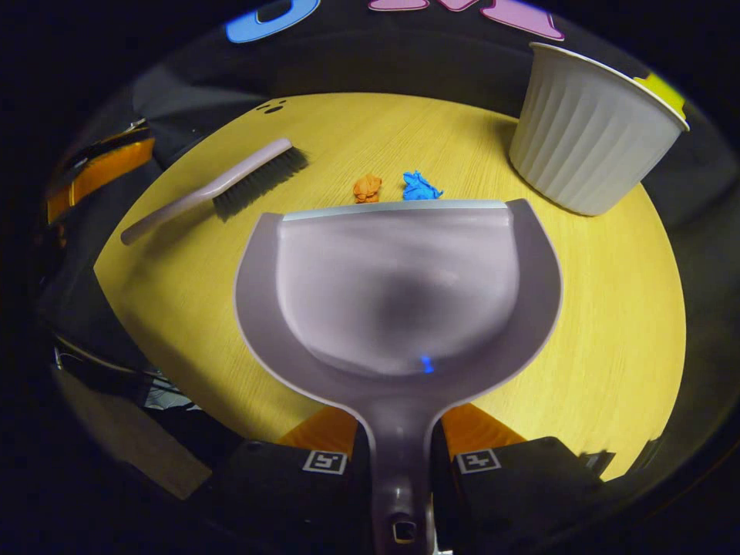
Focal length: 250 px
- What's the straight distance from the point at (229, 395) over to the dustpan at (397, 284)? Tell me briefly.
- A string stretched from the point at (229, 395) to the dustpan at (397, 284) would measure 205 mm.
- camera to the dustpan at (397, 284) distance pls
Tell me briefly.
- The estimated depth of the dustpan at (397, 284) from the camera is 174 mm.
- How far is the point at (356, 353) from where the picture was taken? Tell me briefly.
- In this image, the depth of the point at (356, 353) is roughly 161 mm.
